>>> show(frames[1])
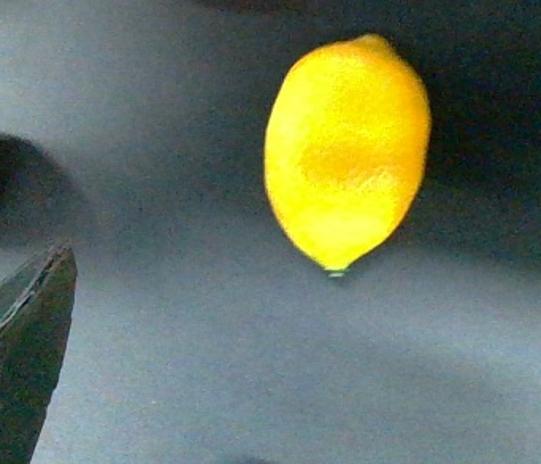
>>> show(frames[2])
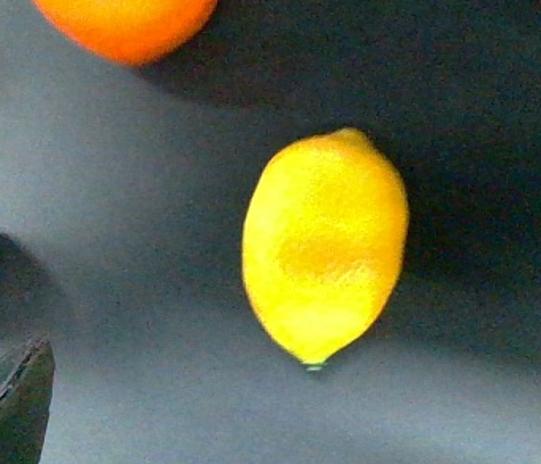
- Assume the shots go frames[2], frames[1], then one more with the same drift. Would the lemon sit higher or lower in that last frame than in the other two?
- higher
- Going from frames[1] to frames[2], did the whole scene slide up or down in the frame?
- down
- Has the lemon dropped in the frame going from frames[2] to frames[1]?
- no
